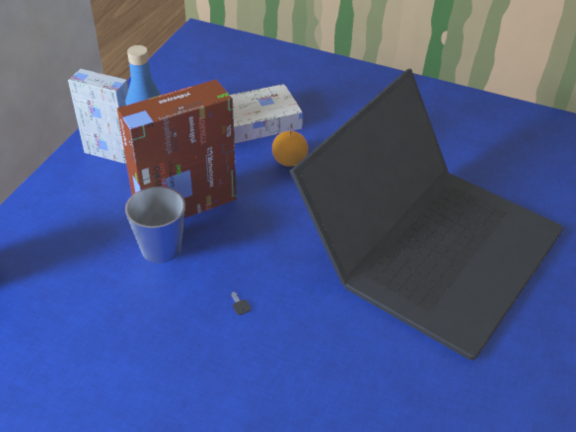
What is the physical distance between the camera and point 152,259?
1136mm

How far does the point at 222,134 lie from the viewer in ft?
3.72

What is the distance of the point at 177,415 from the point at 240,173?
0.48 metres

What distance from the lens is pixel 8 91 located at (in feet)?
5.23

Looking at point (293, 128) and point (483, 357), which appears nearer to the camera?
point (483, 357)

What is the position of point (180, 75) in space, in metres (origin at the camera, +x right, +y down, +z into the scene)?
(-0.217, -0.286, 1.501)

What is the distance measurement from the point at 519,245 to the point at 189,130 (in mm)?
547

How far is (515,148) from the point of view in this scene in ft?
4.46

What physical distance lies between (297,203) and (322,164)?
18.8cm

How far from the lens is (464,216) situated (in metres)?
1.21

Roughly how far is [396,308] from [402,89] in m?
0.36

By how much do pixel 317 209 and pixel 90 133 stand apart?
465 mm

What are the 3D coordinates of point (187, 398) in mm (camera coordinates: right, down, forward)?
(-132, 242, 974)

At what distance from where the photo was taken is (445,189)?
125.5cm

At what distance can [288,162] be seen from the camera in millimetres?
1279

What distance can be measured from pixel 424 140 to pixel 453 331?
1.151ft

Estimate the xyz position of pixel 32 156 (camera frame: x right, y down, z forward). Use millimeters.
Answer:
(-601, -140, 1739)

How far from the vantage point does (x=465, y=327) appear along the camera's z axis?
105.0 cm

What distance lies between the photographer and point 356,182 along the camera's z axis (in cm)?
111.8
